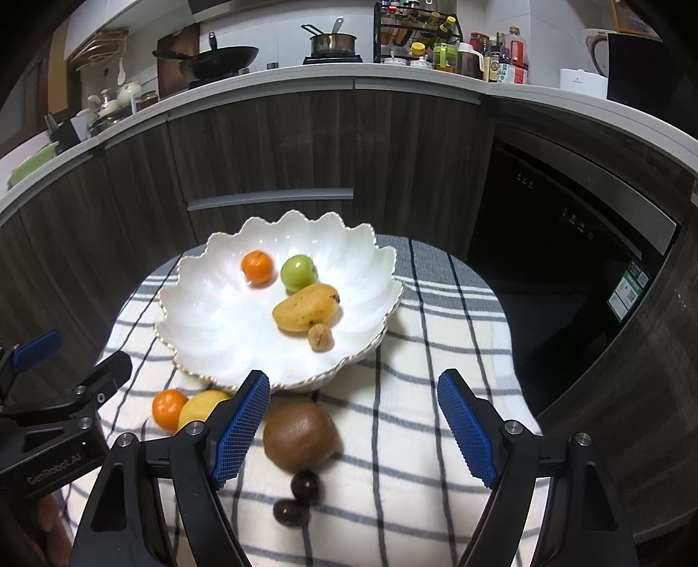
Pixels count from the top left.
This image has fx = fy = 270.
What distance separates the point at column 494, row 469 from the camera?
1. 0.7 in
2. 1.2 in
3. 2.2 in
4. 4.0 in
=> 3.
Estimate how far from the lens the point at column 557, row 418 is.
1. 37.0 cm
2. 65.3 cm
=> 1.
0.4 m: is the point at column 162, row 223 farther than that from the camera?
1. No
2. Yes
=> 2.
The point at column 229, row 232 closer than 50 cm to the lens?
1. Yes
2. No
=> 2.
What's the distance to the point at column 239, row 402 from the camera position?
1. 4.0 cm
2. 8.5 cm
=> 2.
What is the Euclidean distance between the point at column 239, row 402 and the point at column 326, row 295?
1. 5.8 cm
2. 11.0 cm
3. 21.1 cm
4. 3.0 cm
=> 3.
